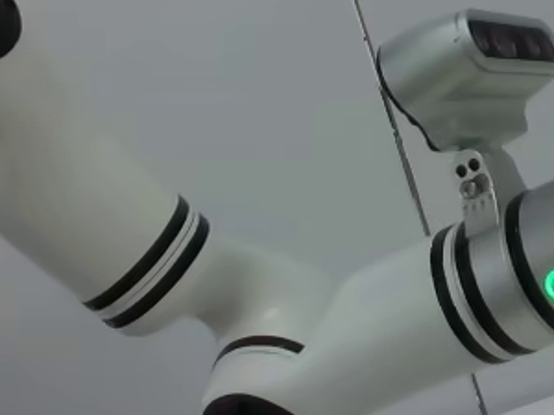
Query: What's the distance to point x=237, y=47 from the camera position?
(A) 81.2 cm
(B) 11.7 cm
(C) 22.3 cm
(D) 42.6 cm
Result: A
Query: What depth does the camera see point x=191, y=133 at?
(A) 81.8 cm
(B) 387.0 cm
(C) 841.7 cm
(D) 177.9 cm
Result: A
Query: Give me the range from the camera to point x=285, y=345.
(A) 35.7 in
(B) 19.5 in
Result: B
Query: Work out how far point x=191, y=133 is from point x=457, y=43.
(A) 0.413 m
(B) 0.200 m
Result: A
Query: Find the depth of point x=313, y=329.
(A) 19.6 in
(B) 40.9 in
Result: A
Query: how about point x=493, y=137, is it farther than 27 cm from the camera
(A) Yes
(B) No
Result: A
